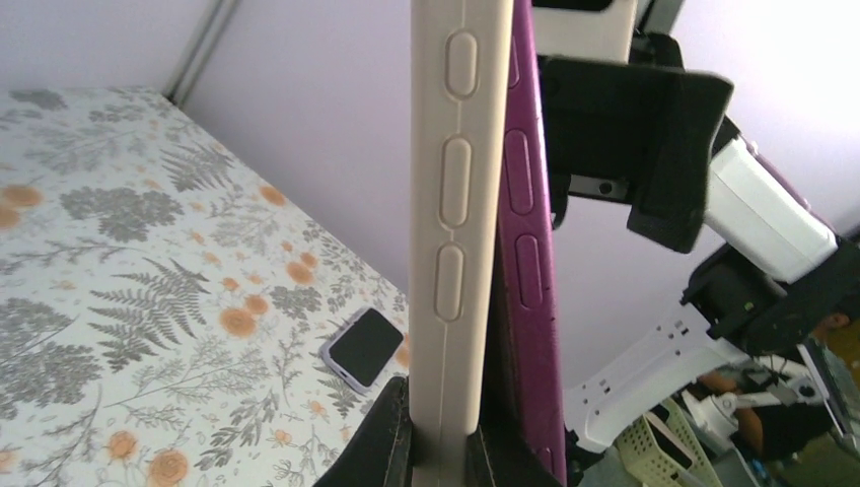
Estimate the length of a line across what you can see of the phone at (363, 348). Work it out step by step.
True size: about 7.5 cm
Endpoints: (343, 329), (384, 367)
Size in pixels = sqrt((384 - 343)^2 + (367 - 329)^2) = 56 px
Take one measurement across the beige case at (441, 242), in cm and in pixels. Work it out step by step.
True size: about 1.1 cm
Endpoints: (411, 242), (493, 243)
Size in pixels = sqrt((493 - 411)^2 + (243 - 242)^2) = 82 px
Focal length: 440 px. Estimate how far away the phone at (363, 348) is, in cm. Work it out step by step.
Depth = focal length * true size / size in pixels = 440 * 7.5 / 56 = 58.9 cm
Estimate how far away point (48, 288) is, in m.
0.384
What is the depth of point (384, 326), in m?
0.657
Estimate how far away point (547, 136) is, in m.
0.191
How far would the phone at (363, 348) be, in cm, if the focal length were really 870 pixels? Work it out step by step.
Depth = focal length * true size / size in pixels = 870 * 7.5 / 56 = 116.5 cm
